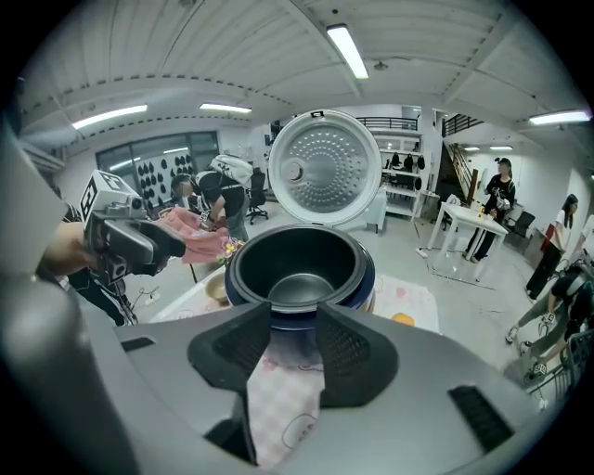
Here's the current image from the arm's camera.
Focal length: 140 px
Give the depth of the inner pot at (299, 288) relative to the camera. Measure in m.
0.35m.

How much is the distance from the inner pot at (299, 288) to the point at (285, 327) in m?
0.21m.

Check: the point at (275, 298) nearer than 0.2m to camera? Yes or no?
No.

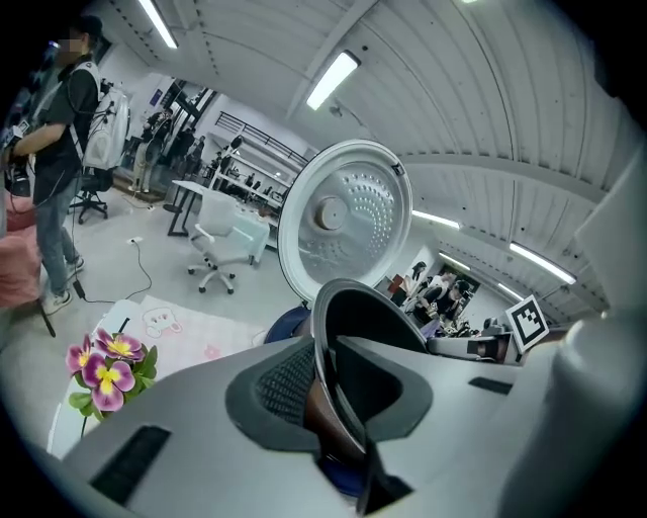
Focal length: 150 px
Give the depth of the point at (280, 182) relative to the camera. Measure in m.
2.79m.

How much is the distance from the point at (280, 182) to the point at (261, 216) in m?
0.94m.

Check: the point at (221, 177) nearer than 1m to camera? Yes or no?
No.

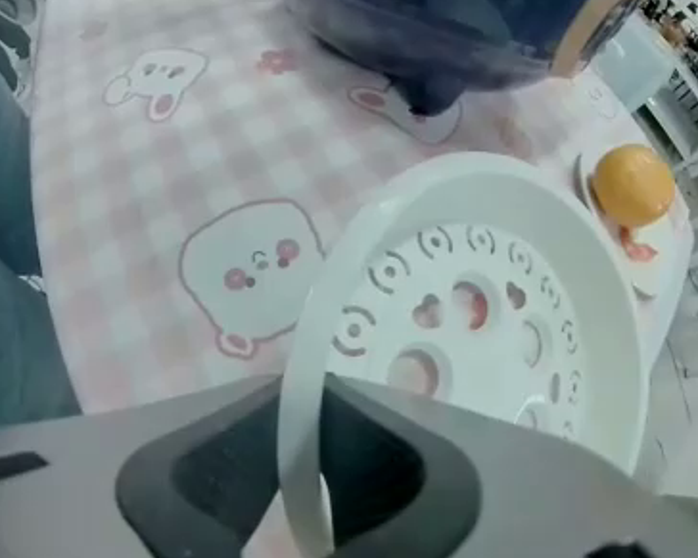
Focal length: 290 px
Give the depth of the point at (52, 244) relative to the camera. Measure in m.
0.13m.

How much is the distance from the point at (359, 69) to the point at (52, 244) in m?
0.26m.

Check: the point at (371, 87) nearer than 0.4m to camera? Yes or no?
Yes.

